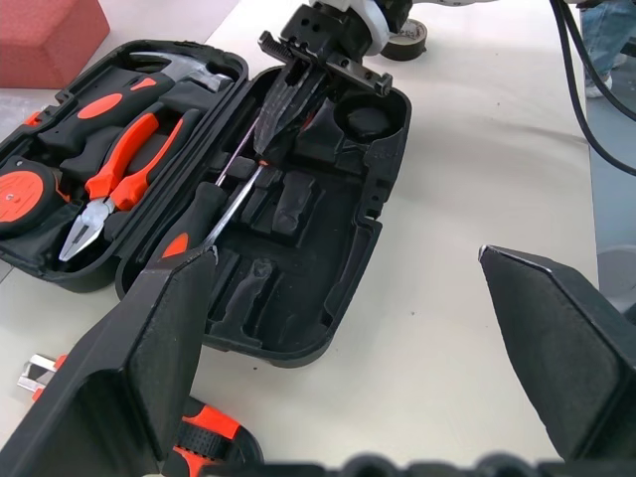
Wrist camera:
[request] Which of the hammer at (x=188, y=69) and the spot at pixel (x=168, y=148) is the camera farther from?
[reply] the hammer at (x=188, y=69)
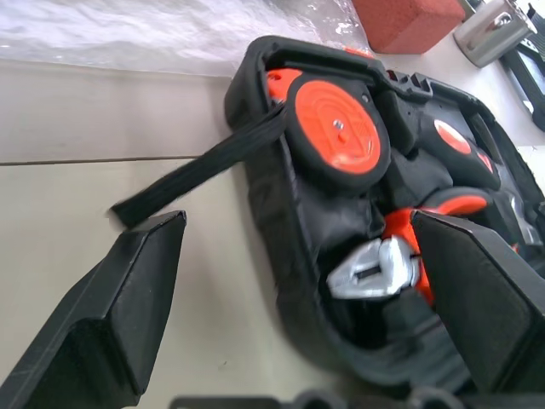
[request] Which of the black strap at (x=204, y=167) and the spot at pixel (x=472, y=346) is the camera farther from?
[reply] the black strap at (x=204, y=167)
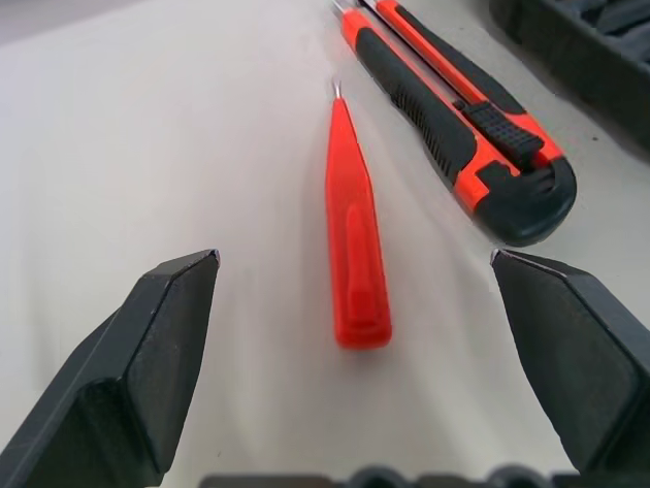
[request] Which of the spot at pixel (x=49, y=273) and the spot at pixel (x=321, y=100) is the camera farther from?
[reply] the spot at pixel (x=321, y=100)
